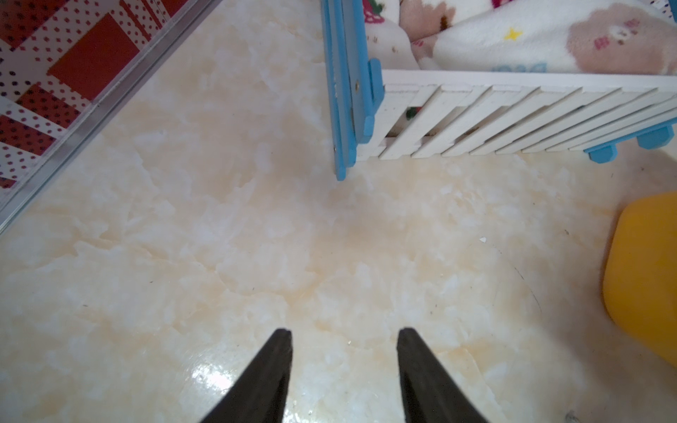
- gripper lateral delta to the white-and-blue slatted crib @ (512, 110) (millimetres): right by 113
- Cam-frame gripper up/down to face the white-and-blue slatted crib @ (512, 110): up
- axial distance tip to the white-and-blue slatted crib @ (512, 110) (millimetres): 106
